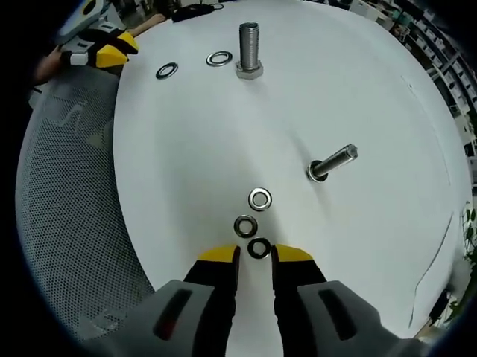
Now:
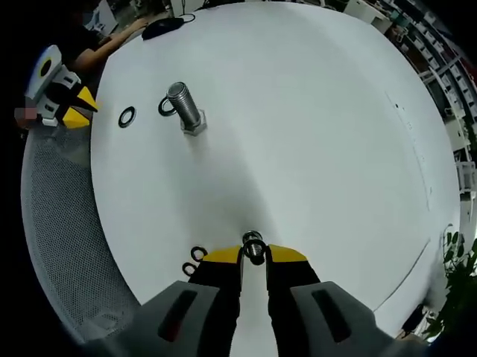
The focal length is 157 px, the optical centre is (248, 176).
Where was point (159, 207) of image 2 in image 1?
[208, 146]
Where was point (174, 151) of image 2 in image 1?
[229, 91]
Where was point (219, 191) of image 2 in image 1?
[283, 126]
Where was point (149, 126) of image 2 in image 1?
[193, 76]
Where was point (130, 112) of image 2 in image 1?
[170, 67]
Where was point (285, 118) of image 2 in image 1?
[330, 77]
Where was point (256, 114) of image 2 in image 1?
[305, 71]
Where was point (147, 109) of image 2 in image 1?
[192, 63]
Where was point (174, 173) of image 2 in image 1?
[229, 110]
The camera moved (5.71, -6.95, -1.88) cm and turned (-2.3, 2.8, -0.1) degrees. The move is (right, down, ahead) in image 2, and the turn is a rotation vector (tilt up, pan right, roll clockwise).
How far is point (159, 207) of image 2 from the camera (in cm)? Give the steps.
Same point in image 1: (208, 146)
Lens distortion: too large to triangulate
Depth ~ 15.6 cm
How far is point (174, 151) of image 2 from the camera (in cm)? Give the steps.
Same point in image 1: (229, 91)
Lens distortion: too large to triangulate
Depth ~ 16.7 cm
